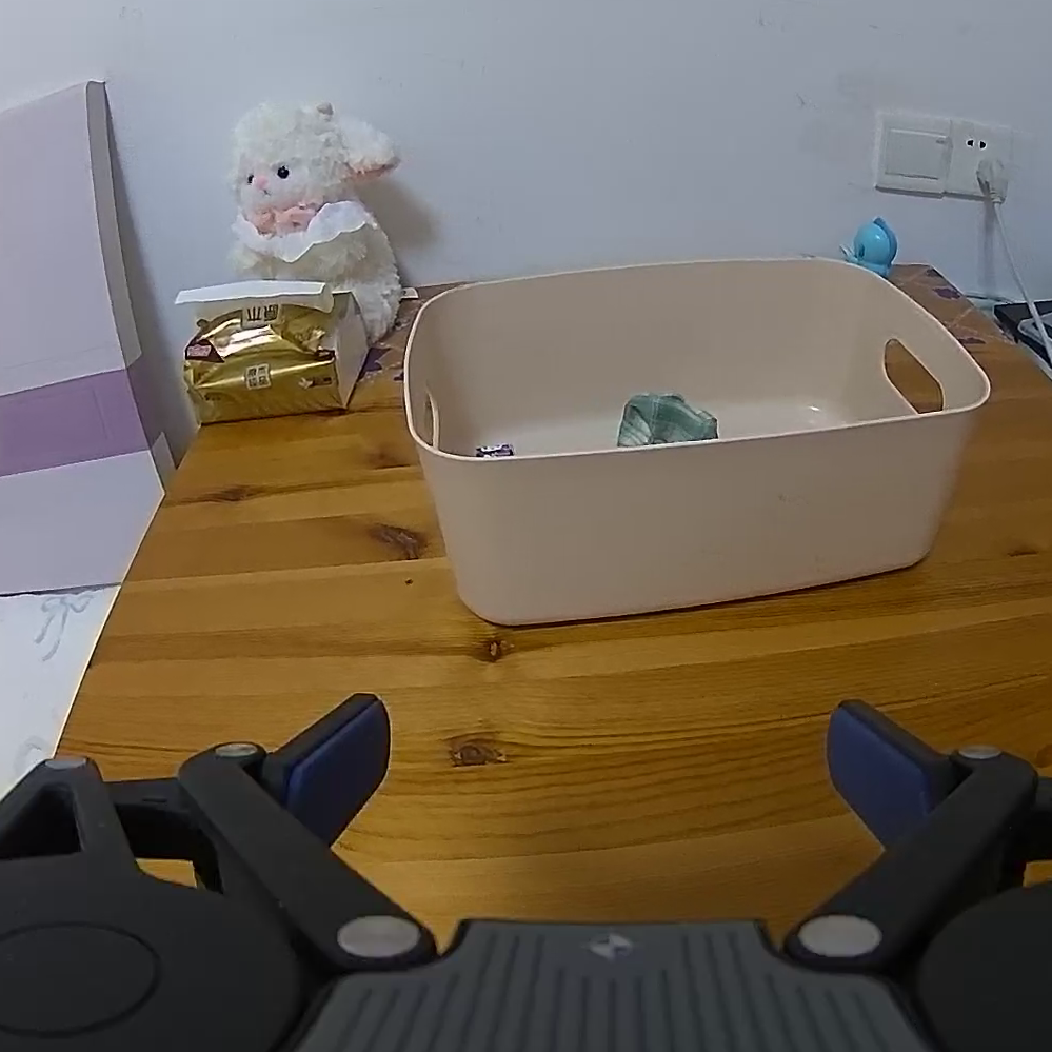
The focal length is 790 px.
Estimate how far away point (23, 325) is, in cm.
61.8
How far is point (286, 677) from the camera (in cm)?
38.4
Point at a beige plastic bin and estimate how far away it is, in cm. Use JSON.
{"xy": [716, 529], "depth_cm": 36.8}
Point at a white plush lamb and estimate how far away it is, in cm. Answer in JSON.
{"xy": [311, 213], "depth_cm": 59.9}
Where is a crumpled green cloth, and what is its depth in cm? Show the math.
Pixel: (663, 418)
Edge pixels: (620, 420), (716, 420)
Apparent size = 716 - 620 = 96 px
Actual size ≈ 5.9 cm
Distance from the camera = focal length · actual size / apparent size = 790 · 5.9 / 96 = 48.6 cm
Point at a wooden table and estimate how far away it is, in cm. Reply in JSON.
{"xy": [632, 708], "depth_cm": 36.9}
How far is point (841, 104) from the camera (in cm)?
69.9
